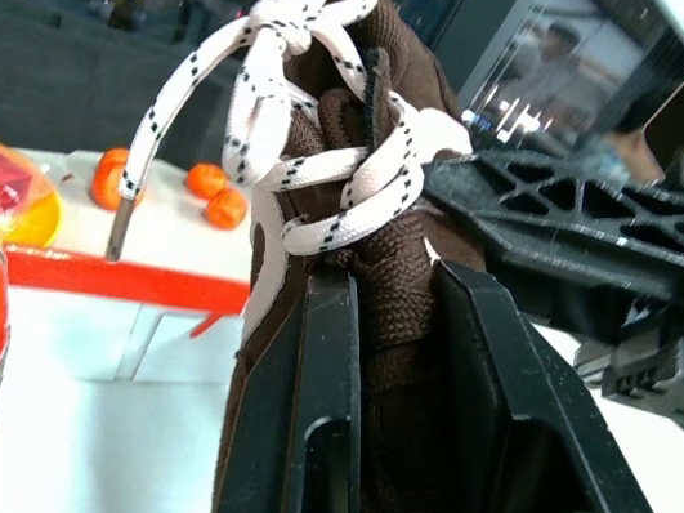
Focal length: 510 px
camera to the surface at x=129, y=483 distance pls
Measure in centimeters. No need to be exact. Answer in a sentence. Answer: The surface at x=129, y=483 lies at roughly 25 cm from the camera.
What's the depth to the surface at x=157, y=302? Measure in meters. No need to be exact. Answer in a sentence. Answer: The camera is separated from the surface at x=157, y=302 by 0.27 m.
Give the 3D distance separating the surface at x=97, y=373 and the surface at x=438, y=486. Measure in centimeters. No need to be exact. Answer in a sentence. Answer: The distance from the surface at x=97, y=373 to the surface at x=438, y=486 is 26 cm.
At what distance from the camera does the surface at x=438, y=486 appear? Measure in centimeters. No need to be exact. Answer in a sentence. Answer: The z-distance from the camera to the surface at x=438, y=486 is 8 cm.
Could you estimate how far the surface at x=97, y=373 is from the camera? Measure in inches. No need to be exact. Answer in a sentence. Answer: The depth of the surface at x=97, y=373 is 11 in.
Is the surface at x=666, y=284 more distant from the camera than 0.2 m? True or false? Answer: false
